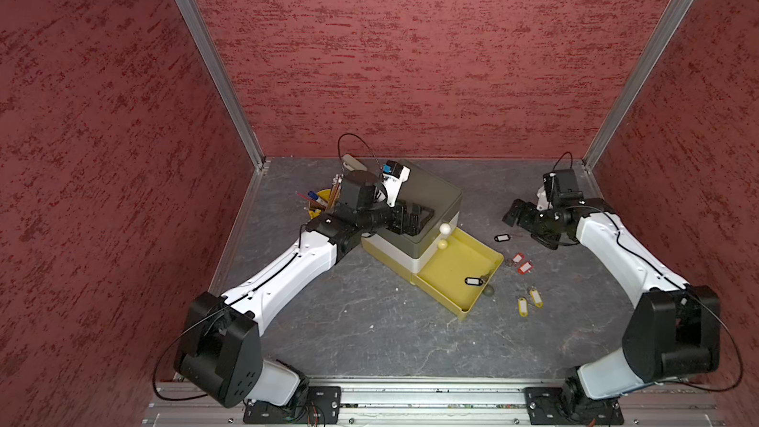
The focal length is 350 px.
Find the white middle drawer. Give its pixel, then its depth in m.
(389, 247), 0.851 m
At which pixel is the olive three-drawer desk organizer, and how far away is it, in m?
(407, 254), 0.829 m
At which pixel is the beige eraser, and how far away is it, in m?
(349, 162), 1.184 m
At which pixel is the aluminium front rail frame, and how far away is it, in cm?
(377, 417), 74.4 cm
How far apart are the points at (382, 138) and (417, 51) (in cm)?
33.5
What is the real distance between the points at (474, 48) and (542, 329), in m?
0.76
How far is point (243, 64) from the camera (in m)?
0.99
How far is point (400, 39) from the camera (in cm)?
92.4
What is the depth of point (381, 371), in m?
0.80
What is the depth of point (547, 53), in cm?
96.2
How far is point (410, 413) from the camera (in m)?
0.75
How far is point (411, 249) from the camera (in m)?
0.80
